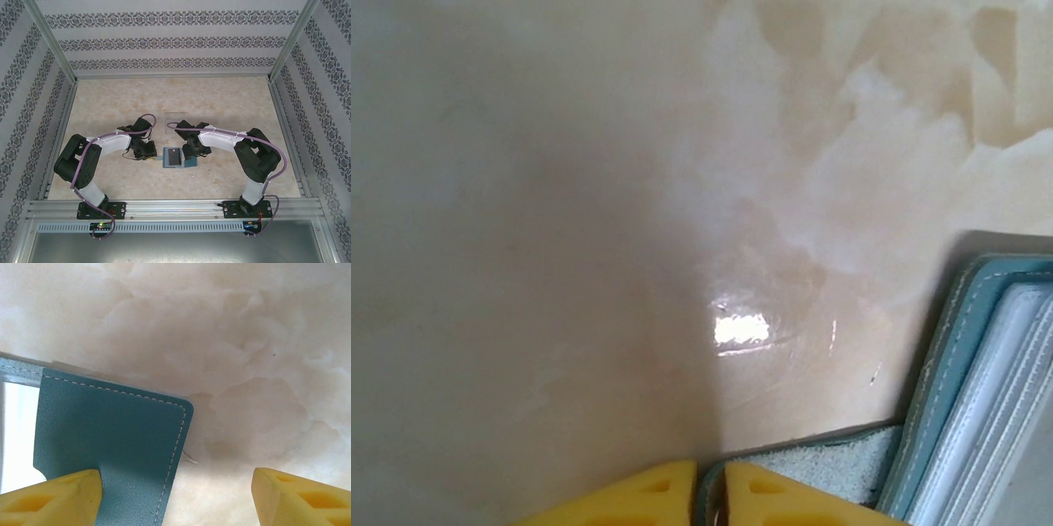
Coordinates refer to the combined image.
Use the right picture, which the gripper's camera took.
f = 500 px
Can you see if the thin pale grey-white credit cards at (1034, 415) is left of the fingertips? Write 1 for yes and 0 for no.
0
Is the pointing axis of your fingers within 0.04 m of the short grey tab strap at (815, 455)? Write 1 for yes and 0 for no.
1
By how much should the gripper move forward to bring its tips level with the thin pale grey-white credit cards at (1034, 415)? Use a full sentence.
Measured along the approach axis, the fingertips are short of the thin pale grey-white credit cards at (1034, 415) by 2.3 cm.
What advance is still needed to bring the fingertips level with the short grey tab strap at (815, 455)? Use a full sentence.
Projected onto the approach axis, the distance from the fingertips to the short grey tab strap at (815, 455) comes to 1.0 cm.
